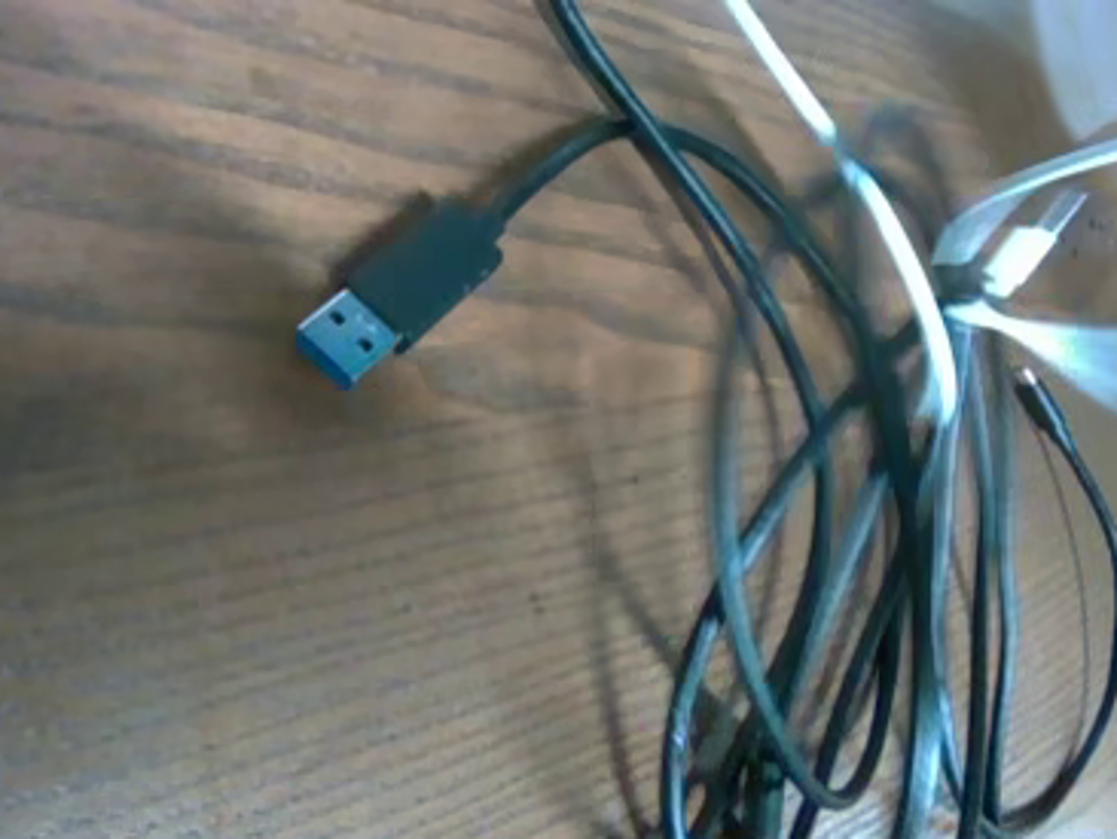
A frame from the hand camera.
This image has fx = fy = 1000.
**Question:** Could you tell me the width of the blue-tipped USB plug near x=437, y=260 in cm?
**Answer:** 1.4

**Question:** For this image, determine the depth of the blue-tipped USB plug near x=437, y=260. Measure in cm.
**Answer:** 17.4

